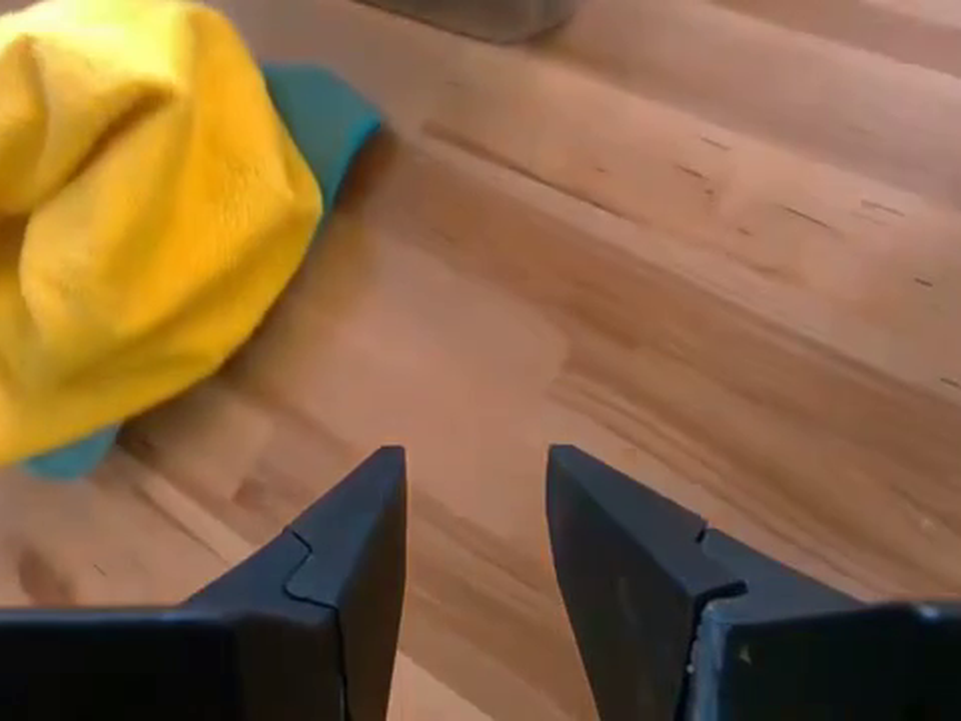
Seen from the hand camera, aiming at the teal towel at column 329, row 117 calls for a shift up.
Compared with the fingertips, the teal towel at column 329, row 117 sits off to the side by 4.9 centimetres left.
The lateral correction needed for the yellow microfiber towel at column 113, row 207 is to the left.
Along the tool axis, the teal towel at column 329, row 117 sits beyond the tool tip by 18.0 centimetres.
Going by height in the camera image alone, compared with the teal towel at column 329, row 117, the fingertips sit lower.
